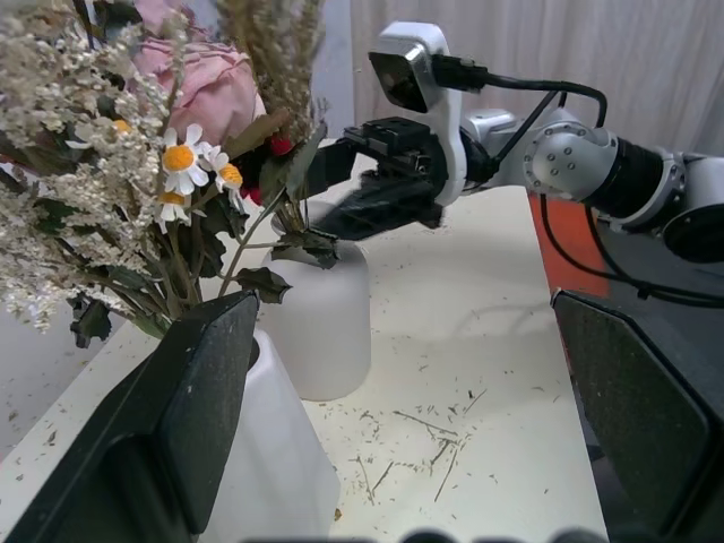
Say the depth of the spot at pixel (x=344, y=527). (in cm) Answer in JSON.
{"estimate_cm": 26.3}
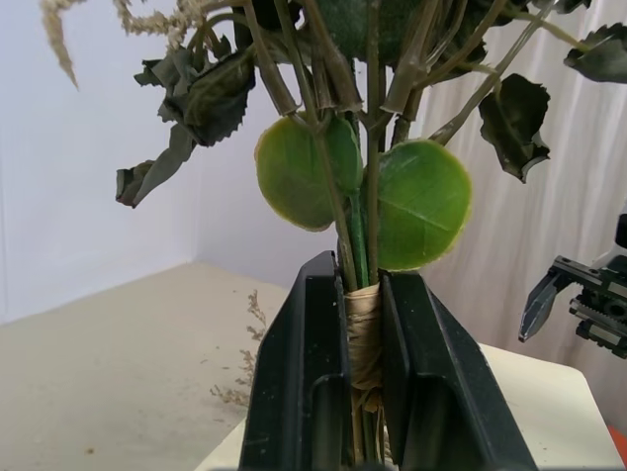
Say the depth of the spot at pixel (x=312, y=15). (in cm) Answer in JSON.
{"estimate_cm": 7.9}
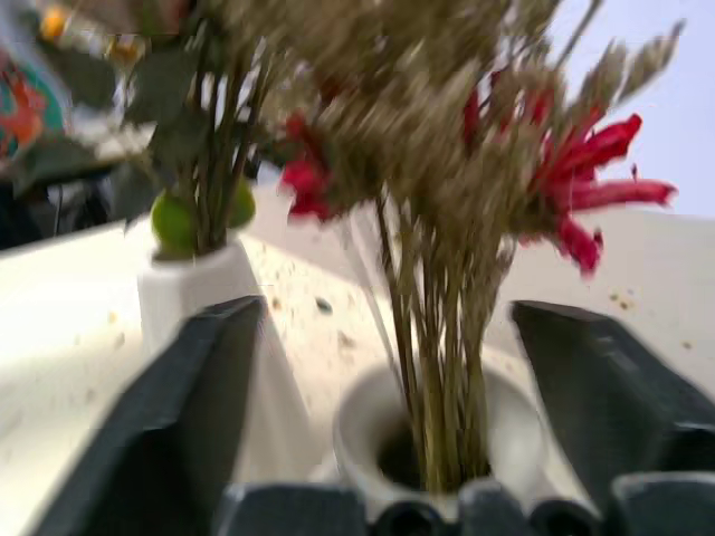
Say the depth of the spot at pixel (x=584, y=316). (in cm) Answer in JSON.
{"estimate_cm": 8.1}
